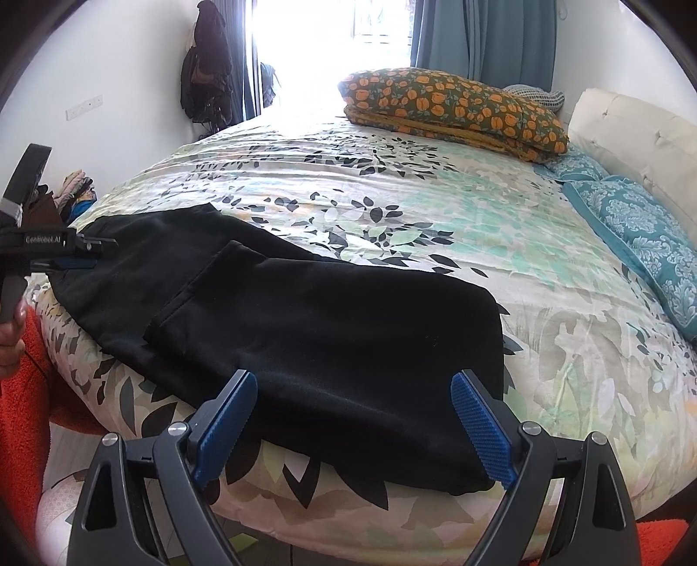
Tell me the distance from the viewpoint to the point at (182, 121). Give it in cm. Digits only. 177.2
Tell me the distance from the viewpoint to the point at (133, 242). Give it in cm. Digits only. 27.6
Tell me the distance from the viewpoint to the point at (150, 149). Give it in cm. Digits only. 154.7
